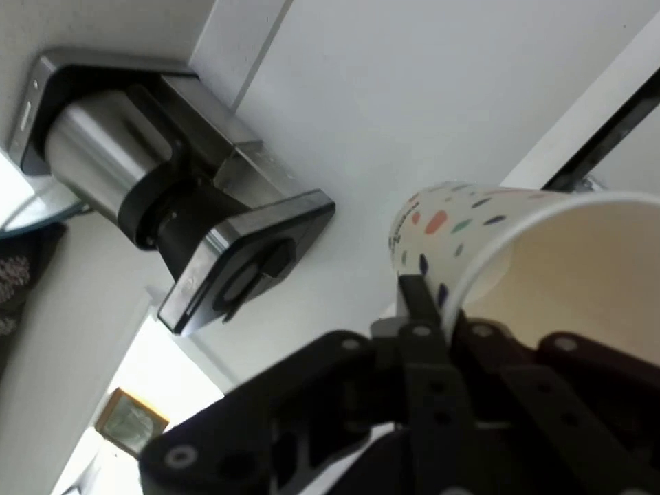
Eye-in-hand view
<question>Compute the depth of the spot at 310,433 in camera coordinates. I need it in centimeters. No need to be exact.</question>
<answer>11 centimeters</answer>
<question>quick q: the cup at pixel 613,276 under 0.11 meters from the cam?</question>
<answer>nope</answer>
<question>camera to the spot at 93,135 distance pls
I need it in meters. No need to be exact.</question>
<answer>0.63 meters</answer>
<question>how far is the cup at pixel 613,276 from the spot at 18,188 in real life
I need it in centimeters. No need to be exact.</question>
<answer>76 centimeters</answer>
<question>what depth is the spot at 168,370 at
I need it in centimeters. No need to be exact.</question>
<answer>117 centimeters</answer>
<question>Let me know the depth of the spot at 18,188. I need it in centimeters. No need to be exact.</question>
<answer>71 centimeters</answer>
